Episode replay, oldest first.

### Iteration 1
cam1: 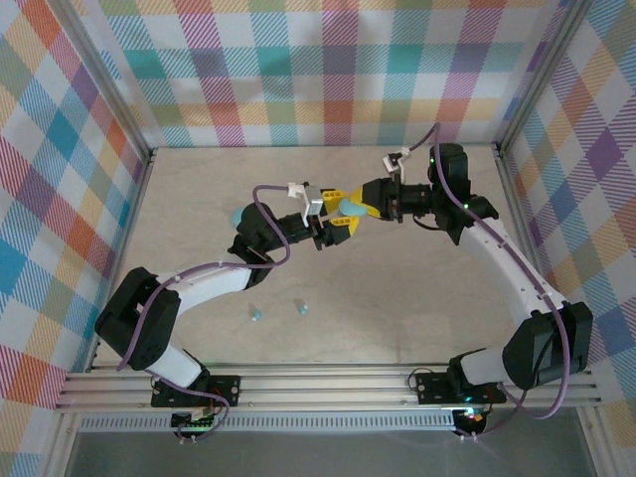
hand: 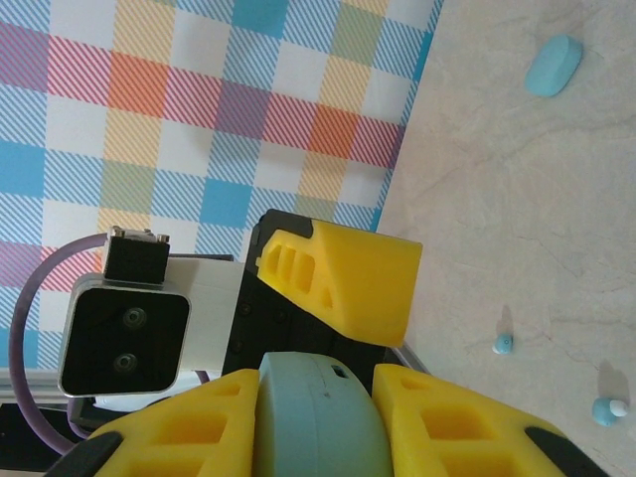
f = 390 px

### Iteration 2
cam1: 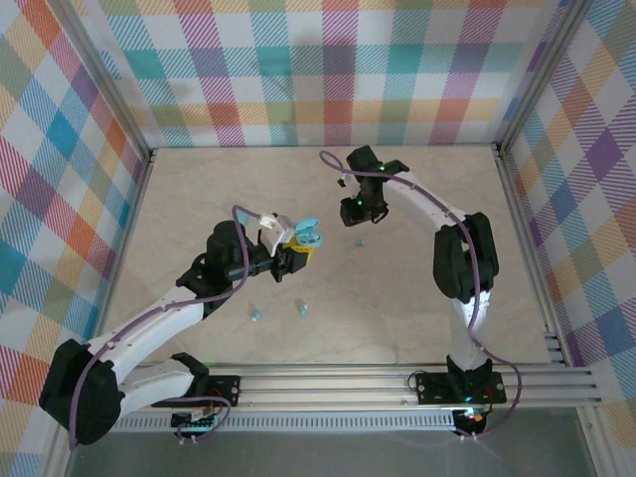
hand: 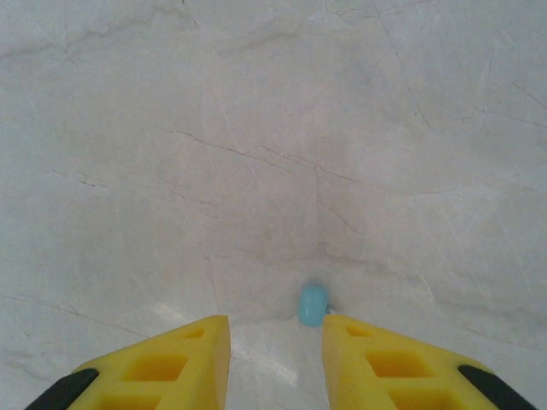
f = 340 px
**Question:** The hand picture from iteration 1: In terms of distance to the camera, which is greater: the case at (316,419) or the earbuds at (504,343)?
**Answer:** the earbuds

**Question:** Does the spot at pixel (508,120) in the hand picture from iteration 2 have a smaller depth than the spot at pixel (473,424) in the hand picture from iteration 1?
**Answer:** no

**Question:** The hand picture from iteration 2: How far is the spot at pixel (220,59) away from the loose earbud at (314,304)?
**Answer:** 13.3 centimeters

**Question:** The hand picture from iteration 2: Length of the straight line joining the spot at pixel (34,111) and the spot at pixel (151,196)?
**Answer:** 8.3 centimeters

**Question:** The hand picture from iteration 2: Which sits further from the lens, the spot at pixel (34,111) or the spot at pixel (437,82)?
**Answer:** the spot at pixel (34,111)

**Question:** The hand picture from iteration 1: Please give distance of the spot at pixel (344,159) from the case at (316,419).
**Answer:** 72.7 centimeters

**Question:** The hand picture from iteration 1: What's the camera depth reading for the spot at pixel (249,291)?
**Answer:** 16.8 centimeters

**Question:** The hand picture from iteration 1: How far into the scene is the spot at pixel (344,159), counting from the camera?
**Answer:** 77.3 centimeters

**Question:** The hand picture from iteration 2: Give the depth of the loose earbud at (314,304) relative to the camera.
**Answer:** 17.2 centimeters

